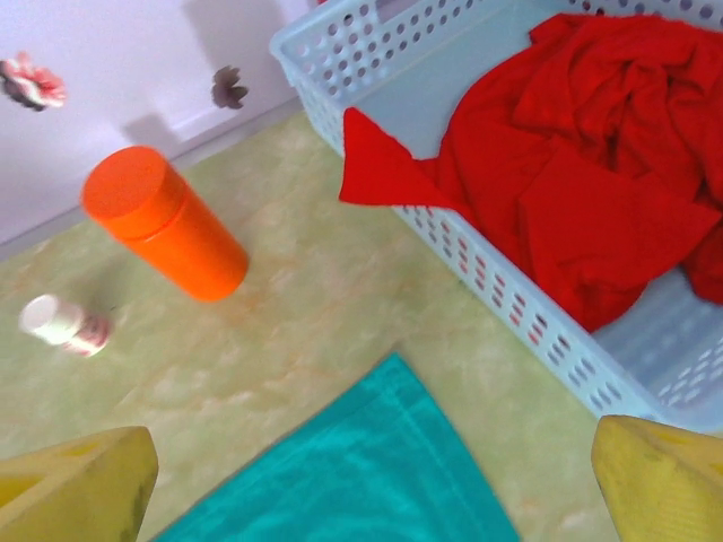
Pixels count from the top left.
### With the camera at the origin and axes x right, y down, z forward, what are the coordinates of the orange cylinder in cm?
-12.0, -3.9, 23.0

